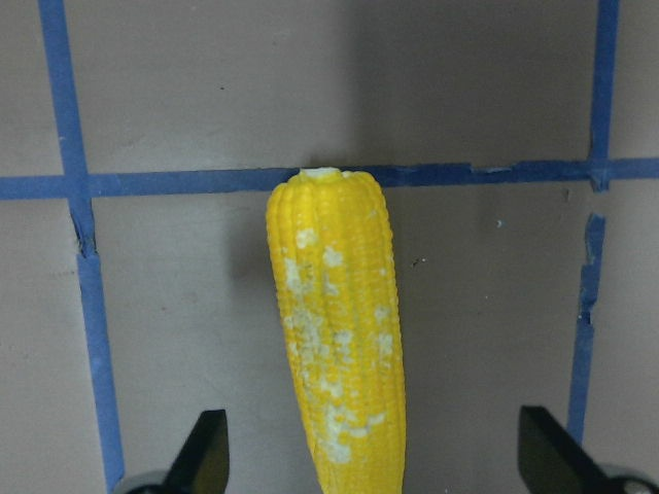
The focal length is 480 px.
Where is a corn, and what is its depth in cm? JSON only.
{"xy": [325, 218], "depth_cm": 17.4}
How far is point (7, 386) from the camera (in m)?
0.227
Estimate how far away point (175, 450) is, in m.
0.241
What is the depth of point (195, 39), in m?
0.201
